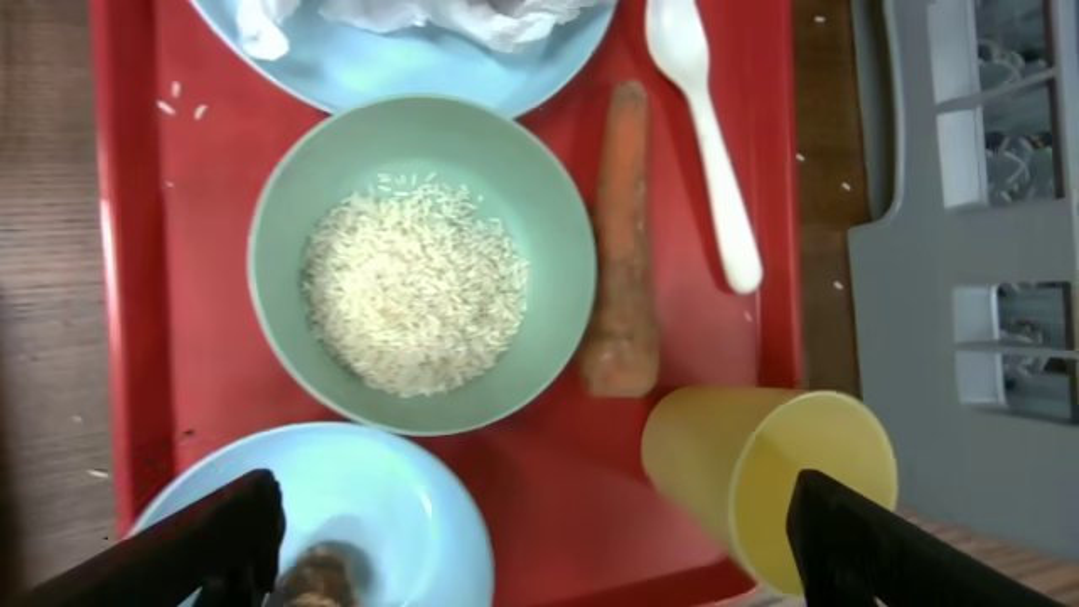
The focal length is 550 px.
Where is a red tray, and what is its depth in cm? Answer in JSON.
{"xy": [134, 253], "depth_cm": 19.6}
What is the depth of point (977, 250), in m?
0.249
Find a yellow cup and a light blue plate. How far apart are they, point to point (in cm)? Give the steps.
Yellow cup: pixel (776, 472), depth ≈ 22.1 cm
Light blue plate: pixel (405, 76), depth ≈ 23.0 cm
Difference across the image ≈ 22.5 cm
Depth difference = 23.0 - 22.1 = 0.9 cm
Distance = √(difference across the image² + depth difference²) = √(22.5² + 0.9²) = 22.5 cm
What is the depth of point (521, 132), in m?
0.199
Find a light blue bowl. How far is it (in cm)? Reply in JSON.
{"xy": [388, 504], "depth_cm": 22.5}
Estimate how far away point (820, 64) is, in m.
0.304
